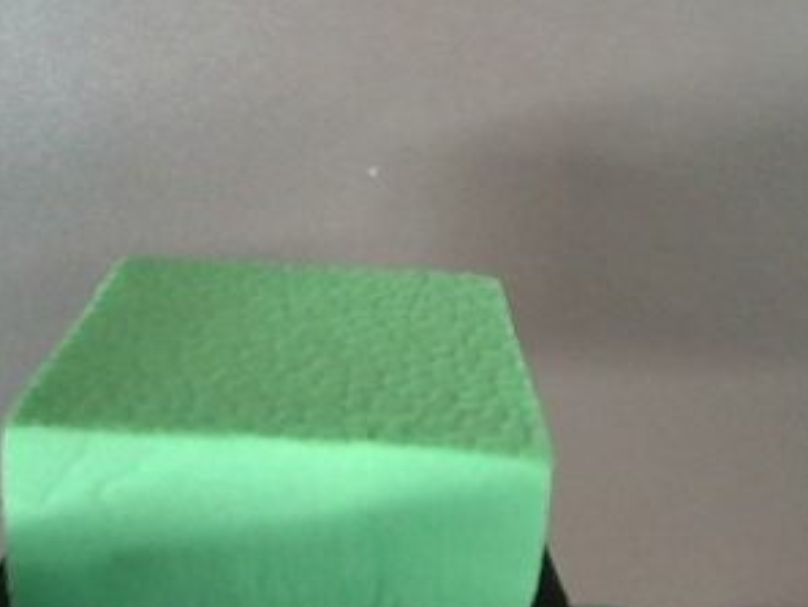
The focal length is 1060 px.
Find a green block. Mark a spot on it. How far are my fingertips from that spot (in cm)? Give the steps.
Where the fingertips would meet: pixel (287, 576), depth ≈ 16.4 cm
Green block: pixel (276, 472), depth ≈ 11.2 cm
Ahead = object depth - fingertip depth = 11.2 - 16.4 = -5.2 cm
Right of the fingertips ≈ 0.2 cm
Down from the fingertips ≈ -3.1 cm
Distance = √(ahead² + right² + down²) = √((-5.2)² + 0.2² + (-3.1)²) = 6.1 cm
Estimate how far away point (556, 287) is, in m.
0.265
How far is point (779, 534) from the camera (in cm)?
27.2
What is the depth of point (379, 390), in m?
0.124
